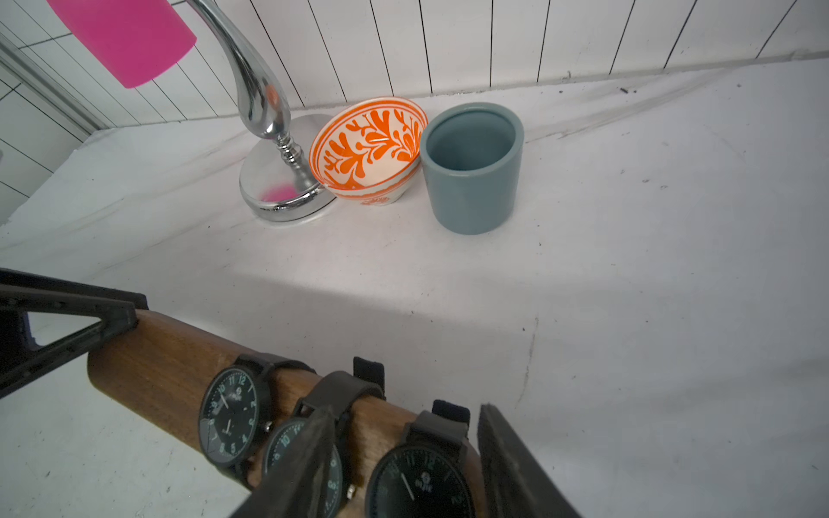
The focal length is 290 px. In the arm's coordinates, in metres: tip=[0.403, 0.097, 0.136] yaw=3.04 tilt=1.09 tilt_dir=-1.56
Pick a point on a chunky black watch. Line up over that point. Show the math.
Chunky black watch: pixel (341, 387)
Spot straight below the gripper: (417, 434)
Error right in the picture ≈ -0.037 m
Error up in the picture ≈ 0.019 m
Picture right, in the arm's axes = (cos(yaw), sin(yaw)) = (cos(3.04), sin(3.04)) = (-0.995, 0.101)
Picture up, in the arm's axes = (-sin(yaw), cos(yaw)) = (-0.101, -0.995)
Move = error right × picture right + error up × picture up = -0.037 × (-0.995, 0.101) + 0.019 × (-0.101, -0.995) = (0.035, -0.023) m
Goal = tip + move = (0.403, 0.097) + (0.035, -0.023) = (0.438, 0.074) m
Distance to move = √(0.035² + (-0.023)²) = 0.042 m
Lined up before moving (within 0.02 m)? 0.042 ≥ 0.02, so no
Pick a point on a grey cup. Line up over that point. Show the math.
Grey cup: pixel (473, 137)
Spot straight below the gripper: (417, 434)
Error right in the picture ≈ 0.049 m
Error up in the picture ≈ 0.203 m
Picture right, in the arm's axes = (cos(yaw), sin(yaw)) = (cos(3.04), sin(3.04)) = (-0.995, 0.101)
Picture up, in the arm's axes = (-sin(yaw), cos(yaw)) = (-0.101, -0.995)
Move = error right × picture right + error up × picture up = 0.049 × (-0.995, 0.101) + 0.203 × (-0.101, -0.995) = (-0.069, -0.197) m
Goal = tip + move = (0.403, 0.097) + (-0.069, -0.197) = (0.334, -0.100) m
Distance to move = √((-0.069)² + (-0.197)²) = 0.209 m
Lined up before moving (within 0.02 m)? 0.209 ≥ 0.02, so no
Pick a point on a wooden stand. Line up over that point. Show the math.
Wooden stand: pixel (153, 369)
Spot straight below the gripper: (417, 434)
Error right in the picture ≈ -0.155 m
Error up in the picture ≈ 0.033 m
Picture right, in the arm's axes = (cos(yaw), sin(yaw)) = (cos(3.04), sin(3.04)) = (-0.995, 0.101)
Picture up, in the arm's axes = (-sin(yaw), cos(yaw)) = (-0.101, -0.995)
Move = error right × picture right + error up × picture up = -0.155 × (-0.995, 0.101) + 0.033 × (-0.101, -0.995) = (0.151, -0.048) m
Goal = tip + move = (0.403, 0.097) + (0.151, -0.048) = (0.554, 0.049) m
Distance to move = √(0.151² + (-0.048)²) = 0.158 m
Lined up before moving (within 0.02 m)? 0.158 ≥ 0.02, so no
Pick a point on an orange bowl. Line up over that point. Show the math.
Orange bowl: pixel (364, 157)
Spot straight below the gripper: (417, 434)
Error right in the picture ≈ -0.061 m
Error up in the picture ≈ 0.251 m
Picture right, in the arm's axes = (cos(yaw), sin(yaw)) = (cos(3.04), sin(3.04)) = (-0.995, 0.101)
Picture up, in the arm's axes = (-sin(yaw), cos(yaw)) = (-0.101, -0.995)
Move = error right × picture right + error up × picture up = -0.061 × (-0.995, 0.101) + 0.251 × (-0.101, -0.995) = (0.035, -0.256) m
Goal = tip + move = (0.403, 0.097) + (0.035, -0.256) = (0.438, -0.159) m
Distance to move = √(0.035² + (-0.256)²) = 0.258 m
Lined up before moving (within 0.02 m)? 0.258 ≥ 0.02, so no
